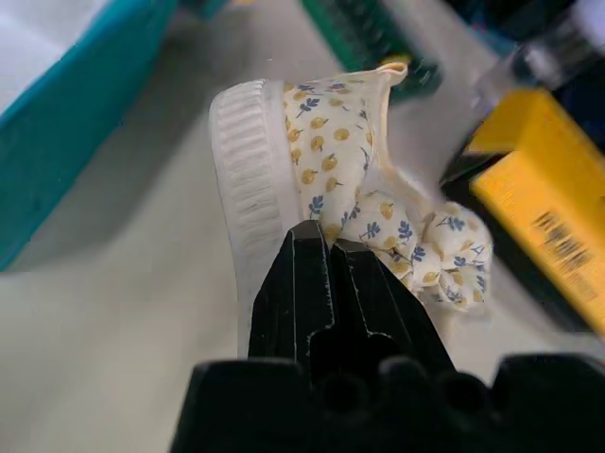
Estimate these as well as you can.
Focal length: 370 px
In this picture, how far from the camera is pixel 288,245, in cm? 8.5 centimetres.
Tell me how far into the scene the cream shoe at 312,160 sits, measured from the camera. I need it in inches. 4.7 inches.
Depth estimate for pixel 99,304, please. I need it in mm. 179 millimetres.
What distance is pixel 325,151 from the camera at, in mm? 119 millimetres.
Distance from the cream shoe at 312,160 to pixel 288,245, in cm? 4.4 centimetres.
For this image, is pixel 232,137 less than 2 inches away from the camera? Nope.
